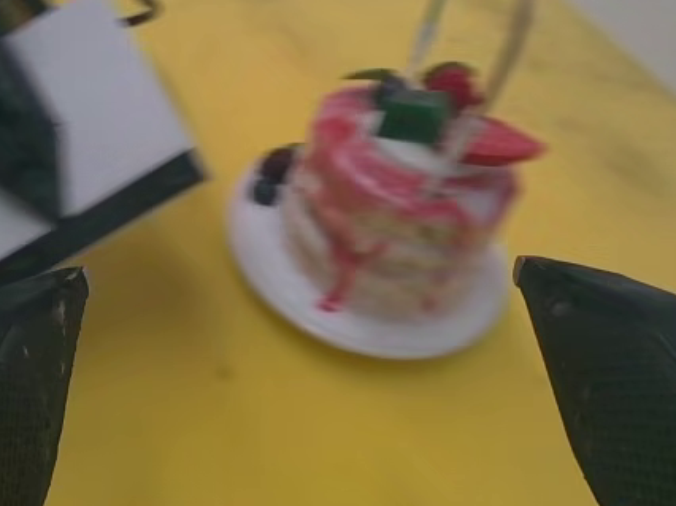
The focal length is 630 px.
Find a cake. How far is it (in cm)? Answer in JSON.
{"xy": [386, 235], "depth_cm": 20.6}
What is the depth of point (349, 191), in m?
0.21
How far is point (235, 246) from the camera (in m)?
0.25
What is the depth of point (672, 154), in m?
0.37
